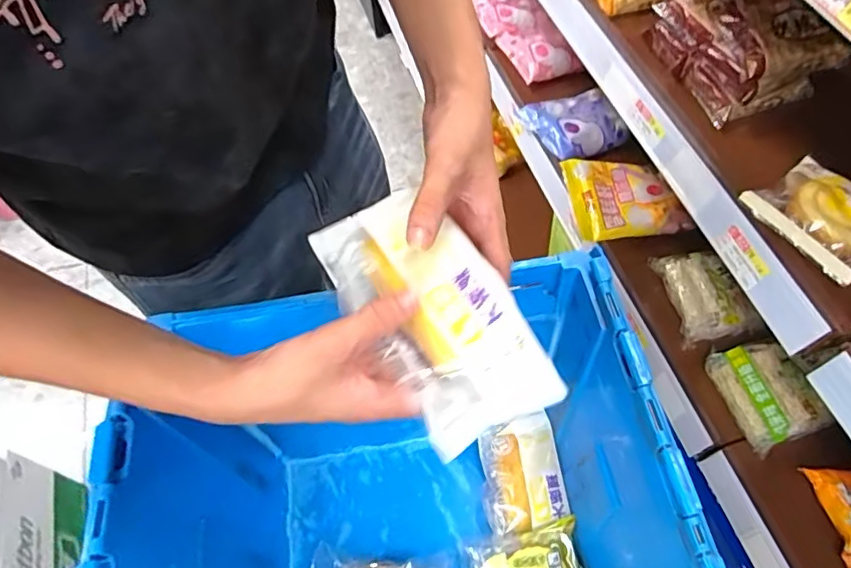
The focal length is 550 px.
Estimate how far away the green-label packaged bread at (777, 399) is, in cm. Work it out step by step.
Endpoints: (738, 346), (794, 439)
True span: about 14.4 cm
Apparent span = sqrt((794 - 738)^2 + (439 - 346)^2) = 109 px
Distance from the camera = focal length * true span / apparent span = 550 * 14.4 / 109 = 72.7 cm
